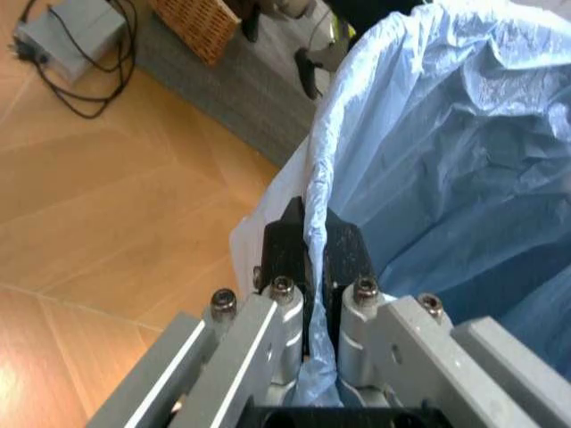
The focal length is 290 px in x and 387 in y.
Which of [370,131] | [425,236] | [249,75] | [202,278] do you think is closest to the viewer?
[370,131]

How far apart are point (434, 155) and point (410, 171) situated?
0.049 ft

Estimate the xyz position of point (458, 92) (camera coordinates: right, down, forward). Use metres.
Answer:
(0.092, -0.048, 0.150)

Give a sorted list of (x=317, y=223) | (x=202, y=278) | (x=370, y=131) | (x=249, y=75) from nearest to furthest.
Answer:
(x=317, y=223) → (x=370, y=131) → (x=202, y=278) → (x=249, y=75)

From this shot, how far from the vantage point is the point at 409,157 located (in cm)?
17.7

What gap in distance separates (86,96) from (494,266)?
0.963 meters

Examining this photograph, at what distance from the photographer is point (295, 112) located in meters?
1.164

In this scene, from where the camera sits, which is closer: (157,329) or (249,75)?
(157,329)

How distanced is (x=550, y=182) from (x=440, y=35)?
0.339 feet

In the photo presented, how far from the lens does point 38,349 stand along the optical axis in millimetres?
580

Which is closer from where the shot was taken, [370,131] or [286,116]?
[370,131]

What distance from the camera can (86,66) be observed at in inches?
31.85

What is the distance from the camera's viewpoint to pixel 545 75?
5.57 inches

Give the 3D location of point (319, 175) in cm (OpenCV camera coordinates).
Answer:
(1.2, -1.0, 9.3)

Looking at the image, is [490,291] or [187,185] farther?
[187,185]

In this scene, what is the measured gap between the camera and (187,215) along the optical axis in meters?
0.863

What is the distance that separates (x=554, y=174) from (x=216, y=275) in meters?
0.787

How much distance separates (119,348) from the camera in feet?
2.155

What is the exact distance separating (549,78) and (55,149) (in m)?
0.910

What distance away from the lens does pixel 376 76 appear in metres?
0.119

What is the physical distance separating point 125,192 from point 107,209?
5.9 centimetres

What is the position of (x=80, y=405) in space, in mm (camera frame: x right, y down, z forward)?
(-416, 294, 588)

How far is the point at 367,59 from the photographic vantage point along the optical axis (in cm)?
11.0
